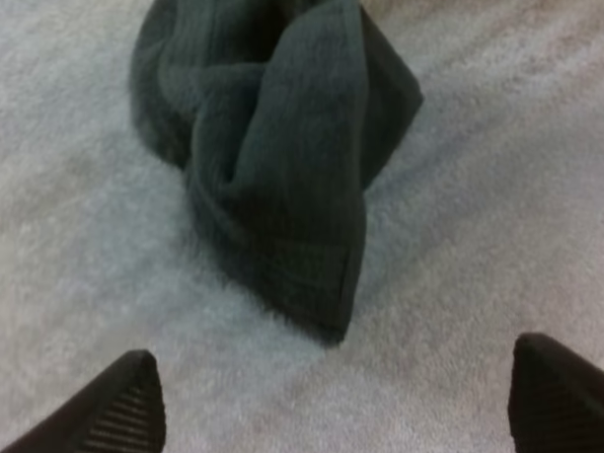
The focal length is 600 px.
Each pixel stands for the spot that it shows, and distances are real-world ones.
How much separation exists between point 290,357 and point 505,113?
8.53 inches

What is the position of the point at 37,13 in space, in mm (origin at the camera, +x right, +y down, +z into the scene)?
(-182, -147, 423)

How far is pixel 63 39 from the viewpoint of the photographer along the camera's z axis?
1.353 ft

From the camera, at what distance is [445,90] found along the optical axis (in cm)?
40.4

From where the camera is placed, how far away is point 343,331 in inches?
12.50

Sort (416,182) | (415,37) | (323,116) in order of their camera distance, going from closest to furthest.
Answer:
(323,116) → (416,182) → (415,37)

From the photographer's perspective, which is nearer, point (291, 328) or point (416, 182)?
point (291, 328)

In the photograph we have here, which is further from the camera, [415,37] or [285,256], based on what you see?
[415,37]

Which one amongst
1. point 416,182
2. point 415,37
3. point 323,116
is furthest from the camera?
point 415,37

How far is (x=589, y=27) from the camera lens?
440mm

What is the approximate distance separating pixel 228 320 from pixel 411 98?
0.172 m

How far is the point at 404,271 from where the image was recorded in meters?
0.338

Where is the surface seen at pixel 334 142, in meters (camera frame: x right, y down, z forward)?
(0.014, -0.037, 0.268)

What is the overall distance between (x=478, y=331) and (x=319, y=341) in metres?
0.087

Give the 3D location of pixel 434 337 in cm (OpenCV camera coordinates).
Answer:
(7.1, 5.9, 32.1)

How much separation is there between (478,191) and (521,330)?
88 mm

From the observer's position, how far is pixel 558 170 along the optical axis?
37.7 cm

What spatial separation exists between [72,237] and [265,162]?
137 mm

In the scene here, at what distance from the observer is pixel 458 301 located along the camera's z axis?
1.089ft

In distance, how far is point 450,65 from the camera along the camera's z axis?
1.363ft

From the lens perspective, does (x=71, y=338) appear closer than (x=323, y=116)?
No

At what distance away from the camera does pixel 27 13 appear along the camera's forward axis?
16.65 inches

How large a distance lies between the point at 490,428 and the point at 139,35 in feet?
1.057
